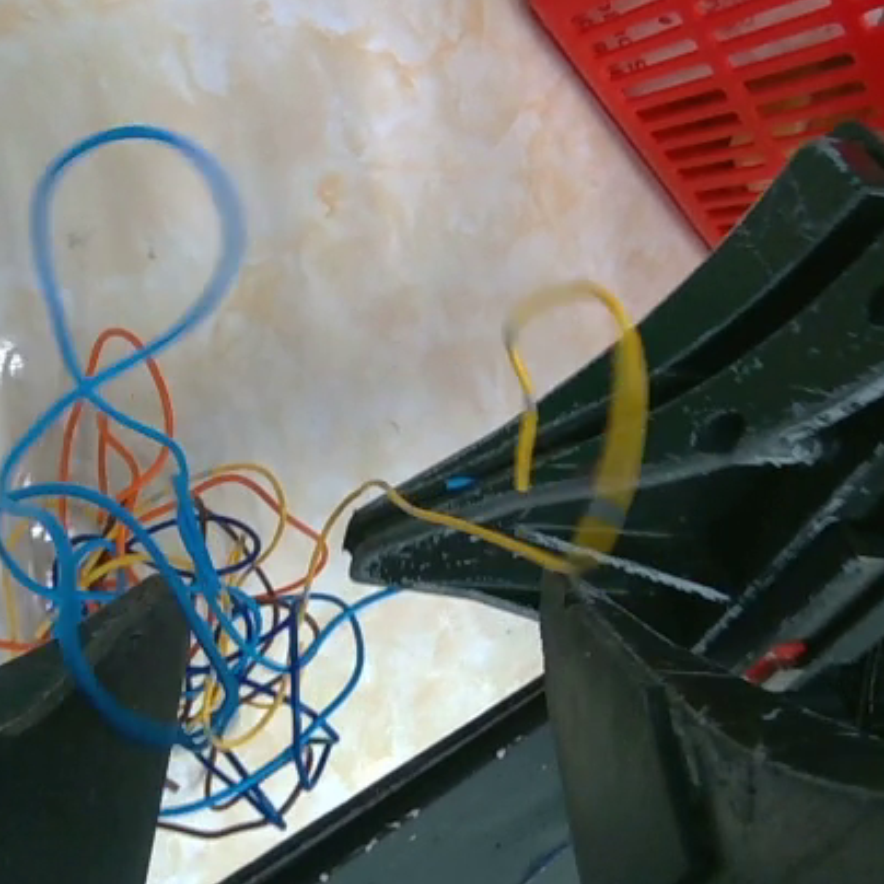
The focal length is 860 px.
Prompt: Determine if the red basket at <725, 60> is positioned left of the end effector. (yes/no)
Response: no

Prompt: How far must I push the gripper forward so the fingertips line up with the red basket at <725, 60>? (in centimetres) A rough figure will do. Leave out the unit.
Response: 26

